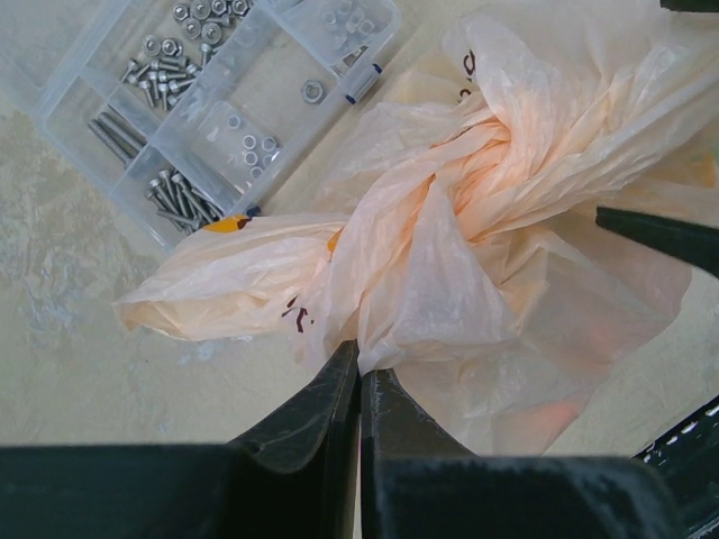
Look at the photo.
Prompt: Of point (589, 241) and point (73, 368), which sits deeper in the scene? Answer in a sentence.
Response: Point (73, 368), it's more distant.

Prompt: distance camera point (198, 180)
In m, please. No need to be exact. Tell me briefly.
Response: 0.32 m, roughly.

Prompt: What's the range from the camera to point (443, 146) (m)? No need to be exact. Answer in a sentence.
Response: Point (443, 146) sits about 0.14 m away.

